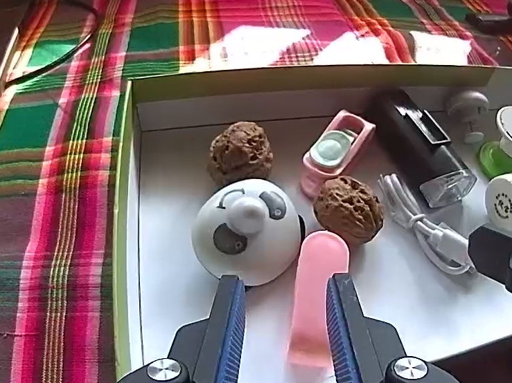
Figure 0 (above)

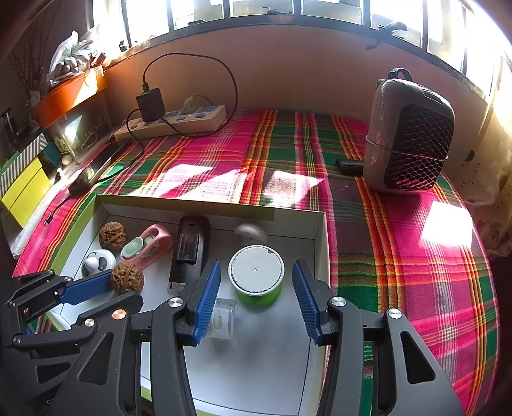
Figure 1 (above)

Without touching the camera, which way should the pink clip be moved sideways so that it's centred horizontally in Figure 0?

left

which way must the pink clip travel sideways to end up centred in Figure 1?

right

